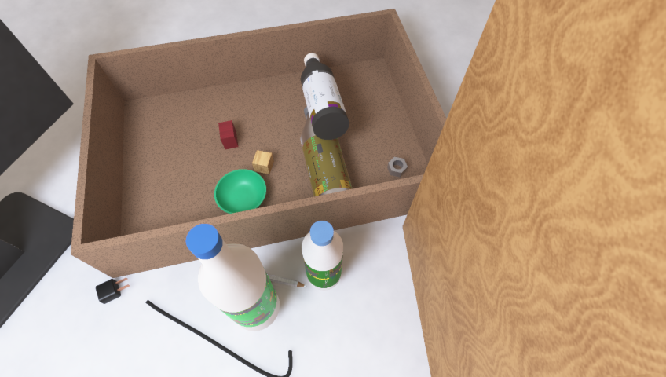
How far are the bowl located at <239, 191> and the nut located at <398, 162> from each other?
Approximately 30.4 centimeters
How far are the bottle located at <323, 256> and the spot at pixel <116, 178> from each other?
Approximately 44.3 centimeters
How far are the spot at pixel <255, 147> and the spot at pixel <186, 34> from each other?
Approximately 38.0 centimeters
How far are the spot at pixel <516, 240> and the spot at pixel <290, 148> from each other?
Approximately 53.8 centimeters
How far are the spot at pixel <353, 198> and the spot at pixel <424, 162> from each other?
Approximately 22.8 centimeters
